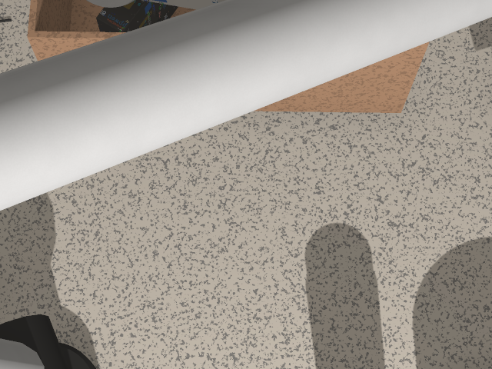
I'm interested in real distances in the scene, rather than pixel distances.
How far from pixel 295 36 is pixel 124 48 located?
0.094 metres

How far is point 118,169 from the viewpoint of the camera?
3.482 feet

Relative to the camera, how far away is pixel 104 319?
1008mm

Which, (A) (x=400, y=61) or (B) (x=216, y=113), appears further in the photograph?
(A) (x=400, y=61)

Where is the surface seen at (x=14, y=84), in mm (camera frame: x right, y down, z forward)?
(-107, -46, 451)

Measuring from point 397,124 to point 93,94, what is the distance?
667mm

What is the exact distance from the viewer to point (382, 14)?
21.31 inches

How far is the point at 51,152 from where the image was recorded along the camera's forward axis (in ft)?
1.478

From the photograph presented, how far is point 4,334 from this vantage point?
82.1 cm

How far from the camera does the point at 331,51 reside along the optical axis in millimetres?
529

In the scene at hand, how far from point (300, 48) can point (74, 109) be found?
0.129 m

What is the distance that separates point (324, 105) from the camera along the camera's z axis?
1.068 meters

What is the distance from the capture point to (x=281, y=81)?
517 mm

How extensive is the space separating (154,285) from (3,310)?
158 mm

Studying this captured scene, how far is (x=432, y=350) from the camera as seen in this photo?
1.000 m

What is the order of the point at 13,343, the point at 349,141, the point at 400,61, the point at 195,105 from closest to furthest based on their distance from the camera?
the point at 195,105
the point at 13,343
the point at 400,61
the point at 349,141

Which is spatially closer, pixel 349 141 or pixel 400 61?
pixel 400 61

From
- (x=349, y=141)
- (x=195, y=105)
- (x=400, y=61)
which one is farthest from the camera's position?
(x=349, y=141)

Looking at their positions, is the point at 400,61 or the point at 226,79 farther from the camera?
the point at 400,61

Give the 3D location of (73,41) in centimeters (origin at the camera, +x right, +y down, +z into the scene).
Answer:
(-16.4, -13.6, 93.1)

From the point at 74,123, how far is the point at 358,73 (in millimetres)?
576

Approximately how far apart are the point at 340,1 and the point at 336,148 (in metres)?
0.547

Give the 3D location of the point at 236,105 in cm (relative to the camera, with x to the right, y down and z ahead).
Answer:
(-0.5, -4.1, 50.8)
